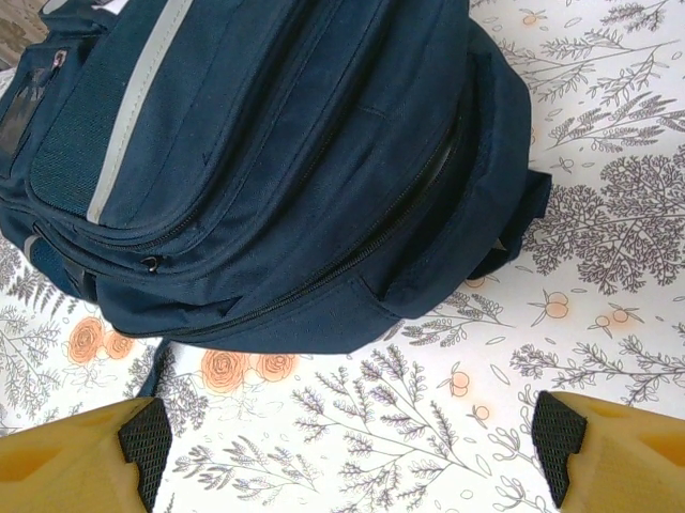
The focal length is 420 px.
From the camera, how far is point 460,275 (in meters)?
0.212

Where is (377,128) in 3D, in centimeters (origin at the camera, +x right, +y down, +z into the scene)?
(1.5, -6.1, 20.1)

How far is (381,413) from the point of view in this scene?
24.5 centimetres

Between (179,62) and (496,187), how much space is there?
0.541 feet

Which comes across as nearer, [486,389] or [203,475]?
[486,389]

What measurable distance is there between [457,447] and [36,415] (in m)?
0.339

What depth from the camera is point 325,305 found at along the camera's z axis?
215mm

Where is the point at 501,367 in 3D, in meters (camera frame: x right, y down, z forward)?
(0.086, 0.062, 0.230)

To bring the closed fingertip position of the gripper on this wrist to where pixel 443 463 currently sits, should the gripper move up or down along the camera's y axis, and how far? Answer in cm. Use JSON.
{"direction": "down", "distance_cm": 7.6}

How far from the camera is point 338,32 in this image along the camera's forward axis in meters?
0.200

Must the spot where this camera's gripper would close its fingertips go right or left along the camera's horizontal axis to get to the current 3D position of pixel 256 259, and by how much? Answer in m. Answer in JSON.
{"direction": "left", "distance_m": 0.044}

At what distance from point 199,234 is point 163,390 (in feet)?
0.544

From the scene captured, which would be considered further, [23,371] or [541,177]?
[23,371]

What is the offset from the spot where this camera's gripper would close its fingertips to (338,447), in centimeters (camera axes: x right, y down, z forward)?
(-0.5, 7.8, 15.3)

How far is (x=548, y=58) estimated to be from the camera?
11.35 inches

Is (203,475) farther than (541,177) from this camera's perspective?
Yes

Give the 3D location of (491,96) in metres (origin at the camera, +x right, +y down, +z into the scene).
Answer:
(0.075, -0.081, 0.212)

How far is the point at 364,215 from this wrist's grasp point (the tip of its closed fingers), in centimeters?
12.0

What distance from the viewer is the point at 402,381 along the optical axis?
24.7cm

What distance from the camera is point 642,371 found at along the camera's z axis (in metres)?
0.207

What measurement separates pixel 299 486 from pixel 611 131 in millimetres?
287

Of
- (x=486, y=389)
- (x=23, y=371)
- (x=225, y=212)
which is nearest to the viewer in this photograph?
(x=225, y=212)

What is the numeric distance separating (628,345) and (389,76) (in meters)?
0.183

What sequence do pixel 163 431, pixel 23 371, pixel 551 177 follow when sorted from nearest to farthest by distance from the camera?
pixel 163 431 < pixel 551 177 < pixel 23 371

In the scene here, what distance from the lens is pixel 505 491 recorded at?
209 mm

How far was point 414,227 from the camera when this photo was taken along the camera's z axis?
203 millimetres

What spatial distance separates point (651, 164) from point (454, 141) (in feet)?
0.422
